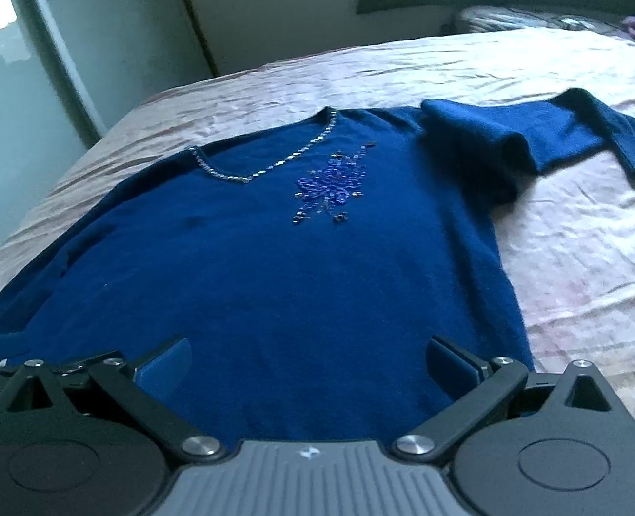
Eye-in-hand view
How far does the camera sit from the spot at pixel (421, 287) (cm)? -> It's roughly 18.2 cm from the lens.
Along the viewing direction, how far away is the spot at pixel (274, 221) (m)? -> Estimated at 0.268 m.
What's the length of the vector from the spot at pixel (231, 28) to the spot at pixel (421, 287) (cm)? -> Just about 164.8 cm.
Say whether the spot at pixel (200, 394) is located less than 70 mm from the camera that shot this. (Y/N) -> N.
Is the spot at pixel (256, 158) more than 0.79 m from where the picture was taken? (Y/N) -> N.
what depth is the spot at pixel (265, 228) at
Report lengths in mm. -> The depth is 264 mm.
